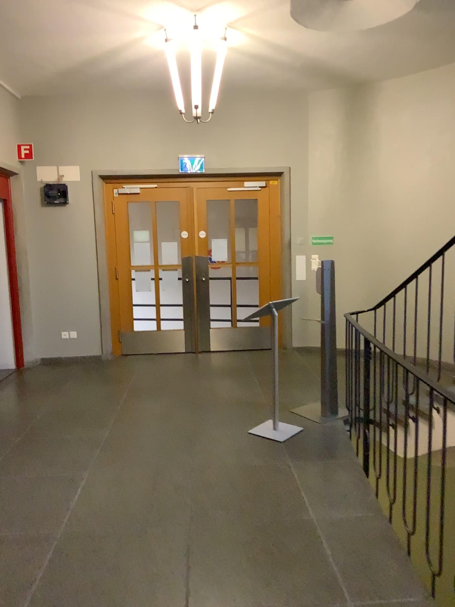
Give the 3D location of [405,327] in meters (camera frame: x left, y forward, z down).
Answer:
(-1.31, 3.67, 0.22)

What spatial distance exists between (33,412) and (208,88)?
3.29 m

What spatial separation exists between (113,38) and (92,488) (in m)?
3.67

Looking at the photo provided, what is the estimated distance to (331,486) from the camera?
3.09m

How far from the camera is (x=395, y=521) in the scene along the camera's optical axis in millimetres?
2641

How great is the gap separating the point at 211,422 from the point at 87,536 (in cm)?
173

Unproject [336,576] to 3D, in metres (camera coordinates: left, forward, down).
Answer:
(-0.50, 2.28, 1.27)

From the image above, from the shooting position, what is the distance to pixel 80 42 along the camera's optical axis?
14.6ft

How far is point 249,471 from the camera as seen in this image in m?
3.33

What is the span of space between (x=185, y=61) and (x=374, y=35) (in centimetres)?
168

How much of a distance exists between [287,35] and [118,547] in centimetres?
415

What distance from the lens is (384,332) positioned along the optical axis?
4.00 metres

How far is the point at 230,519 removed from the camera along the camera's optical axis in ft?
9.07

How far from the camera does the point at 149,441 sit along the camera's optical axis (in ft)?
12.6

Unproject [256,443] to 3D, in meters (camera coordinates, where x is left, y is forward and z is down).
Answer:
(-0.22, 3.79, 1.11)

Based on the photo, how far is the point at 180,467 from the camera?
3.41 meters

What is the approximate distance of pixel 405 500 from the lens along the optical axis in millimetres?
2680

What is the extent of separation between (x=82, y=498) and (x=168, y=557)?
817 millimetres
